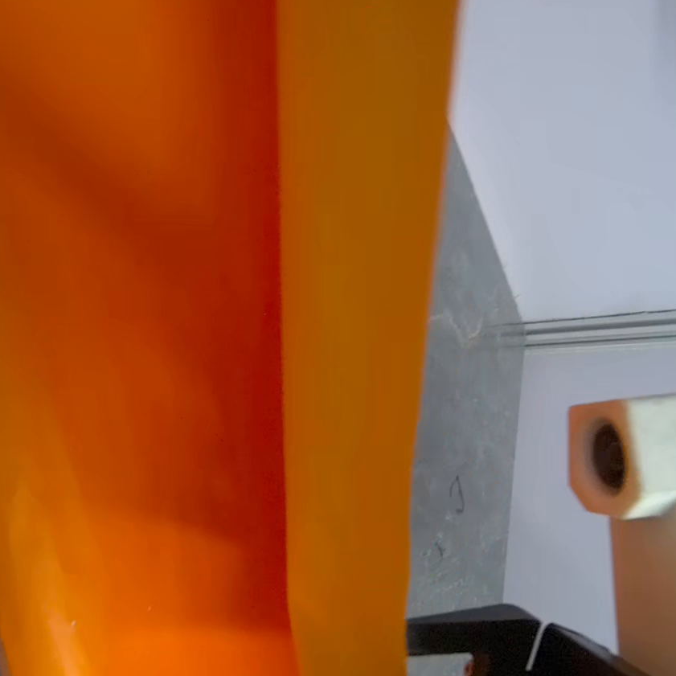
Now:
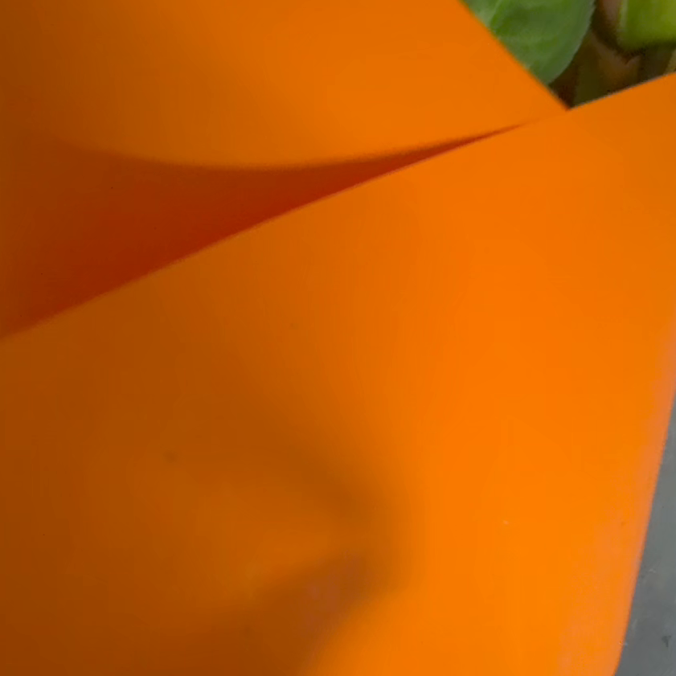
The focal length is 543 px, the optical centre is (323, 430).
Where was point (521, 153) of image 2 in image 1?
out of view
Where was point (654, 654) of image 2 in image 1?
[428, 554]
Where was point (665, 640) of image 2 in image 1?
[439, 550]
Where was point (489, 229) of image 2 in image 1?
out of view
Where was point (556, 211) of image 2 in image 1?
out of view
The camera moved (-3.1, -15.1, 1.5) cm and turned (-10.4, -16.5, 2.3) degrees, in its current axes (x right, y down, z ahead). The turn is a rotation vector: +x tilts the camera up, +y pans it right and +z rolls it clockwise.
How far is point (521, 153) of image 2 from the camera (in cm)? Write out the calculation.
In image 1: out of view, so can't triangulate
Depth ≈ 11.7 cm
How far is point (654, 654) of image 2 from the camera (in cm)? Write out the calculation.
In image 1: (428, 554)
Lens distortion: small, but non-square pixels can throw off triangulation
Depth ≈ 41.8 cm
